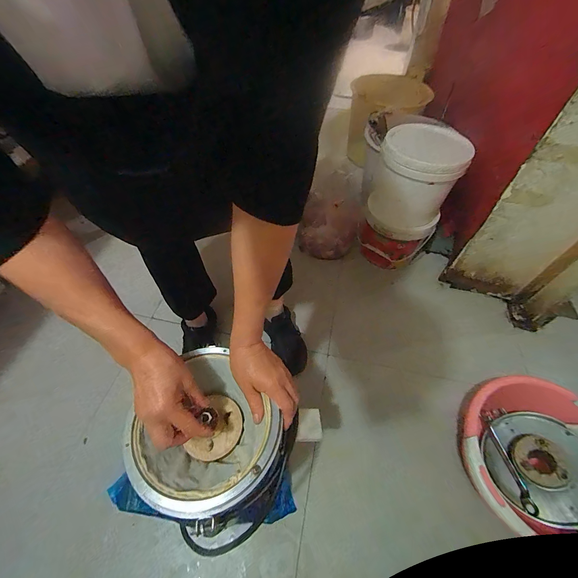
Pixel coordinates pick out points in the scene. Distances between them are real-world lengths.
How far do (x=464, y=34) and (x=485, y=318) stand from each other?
1032 millimetres

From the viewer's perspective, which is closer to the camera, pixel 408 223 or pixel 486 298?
pixel 408 223

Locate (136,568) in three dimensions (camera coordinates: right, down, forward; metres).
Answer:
(-0.330, 0.604, 0.618)

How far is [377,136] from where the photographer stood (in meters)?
1.06

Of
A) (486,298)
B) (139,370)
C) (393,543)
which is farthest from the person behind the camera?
(486,298)

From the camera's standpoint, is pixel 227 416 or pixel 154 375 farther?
pixel 227 416

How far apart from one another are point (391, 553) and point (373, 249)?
2.758 feet

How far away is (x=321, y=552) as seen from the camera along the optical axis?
2.047 ft

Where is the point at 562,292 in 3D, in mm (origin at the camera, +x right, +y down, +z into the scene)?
(846, 12, 885)

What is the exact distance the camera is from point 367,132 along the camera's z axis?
1094 millimetres

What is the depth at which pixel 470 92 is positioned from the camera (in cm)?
104.8

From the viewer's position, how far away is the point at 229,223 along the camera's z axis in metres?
0.59

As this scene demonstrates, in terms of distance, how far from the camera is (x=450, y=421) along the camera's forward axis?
82.2cm

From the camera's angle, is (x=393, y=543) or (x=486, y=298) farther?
(x=486, y=298)

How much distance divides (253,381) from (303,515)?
18.86 inches

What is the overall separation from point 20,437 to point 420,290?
1.38 metres

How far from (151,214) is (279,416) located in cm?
43.6

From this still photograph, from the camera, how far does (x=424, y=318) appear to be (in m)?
1.06

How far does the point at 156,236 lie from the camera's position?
609 millimetres

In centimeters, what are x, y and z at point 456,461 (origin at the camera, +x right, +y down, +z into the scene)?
(43.1, 44.2, 73.5)

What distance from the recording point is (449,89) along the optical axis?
1.21 meters

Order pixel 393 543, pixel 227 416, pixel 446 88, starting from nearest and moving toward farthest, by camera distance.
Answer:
pixel 227 416 → pixel 393 543 → pixel 446 88

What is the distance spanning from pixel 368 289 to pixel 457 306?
13.06 inches
